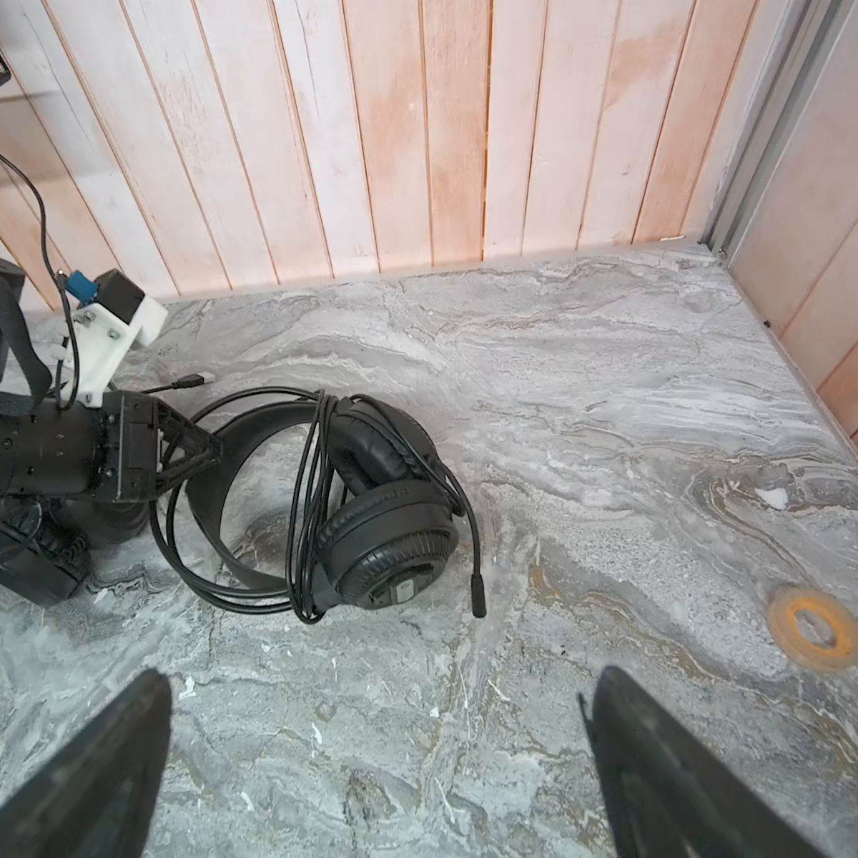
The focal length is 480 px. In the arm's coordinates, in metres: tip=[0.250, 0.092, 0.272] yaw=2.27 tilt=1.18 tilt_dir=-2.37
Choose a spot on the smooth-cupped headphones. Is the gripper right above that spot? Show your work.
Smooth-cupped headphones: pixel (370, 549)
Spot straight below the gripper: (444, 801)
Offset right in the image: about -0.025 m
Offset up in the image: about 0.101 m
Image right, in the arm's axes = (cos(yaw), sin(yaw)) = (cos(2.27), sin(2.27)) = (-0.644, 0.765)
Image up, in the arm's axes = (-sin(yaw), cos(yaw)) = (-0.765, -0.644)
Move = offset right * image right + offset up * image up = -0.025 * (-0.644, 0.765) + 0.101 * (-0.765, -0.644) = (-0.061, -0.084) m
Target = tip + move = (0.250, 0.092) + (-0.061, -0.084) = (0.189, 0.008) m
Length of the move = sqrt((-0.061)^2 + (-0.084)^2) = 0.104 m
Lined up (within 0.02 m)? 0.104 >= 0.02, so no
